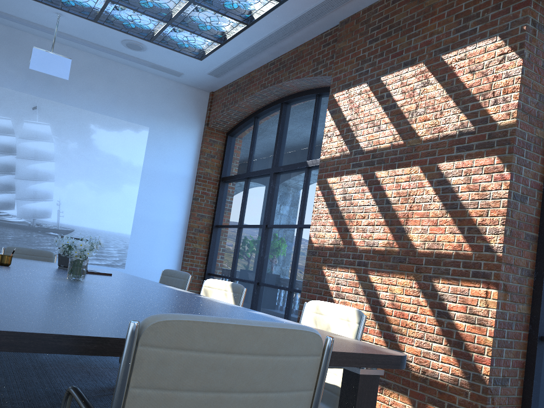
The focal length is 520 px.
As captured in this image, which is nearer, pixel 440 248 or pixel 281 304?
pixel 440 248

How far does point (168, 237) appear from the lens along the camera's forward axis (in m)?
8.78

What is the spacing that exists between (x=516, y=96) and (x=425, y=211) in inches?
43.9

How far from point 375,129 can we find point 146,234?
4.78 metres

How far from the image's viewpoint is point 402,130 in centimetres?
480

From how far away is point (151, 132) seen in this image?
870 cm

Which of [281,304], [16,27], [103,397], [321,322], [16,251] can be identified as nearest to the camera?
[321,322]

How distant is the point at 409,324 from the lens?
4262mm

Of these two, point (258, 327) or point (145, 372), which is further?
point (258, 327)

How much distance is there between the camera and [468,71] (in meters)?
4.27

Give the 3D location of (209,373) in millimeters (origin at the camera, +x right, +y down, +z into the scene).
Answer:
(-145, 392, 1194)

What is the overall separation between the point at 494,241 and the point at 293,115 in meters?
4.32

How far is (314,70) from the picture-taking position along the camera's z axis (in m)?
6.41

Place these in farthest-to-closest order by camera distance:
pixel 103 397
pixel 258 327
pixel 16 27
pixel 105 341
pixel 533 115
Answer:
pixel 16 27 > pixel 533 115 > pixel 103 397 > pixel 105 341 > pixel 258 327

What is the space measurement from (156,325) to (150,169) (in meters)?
7.78

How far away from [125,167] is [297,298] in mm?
3736

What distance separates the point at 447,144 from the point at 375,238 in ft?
3.52

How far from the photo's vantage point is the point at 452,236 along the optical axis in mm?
4066

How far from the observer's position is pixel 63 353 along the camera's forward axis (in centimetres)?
133

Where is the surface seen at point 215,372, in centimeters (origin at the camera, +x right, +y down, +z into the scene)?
(-13, 39, 120)

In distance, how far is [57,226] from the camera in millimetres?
7908

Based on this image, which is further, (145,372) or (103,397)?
(103,397)

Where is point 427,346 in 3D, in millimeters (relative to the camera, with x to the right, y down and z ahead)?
(1222, 1122, 4061)
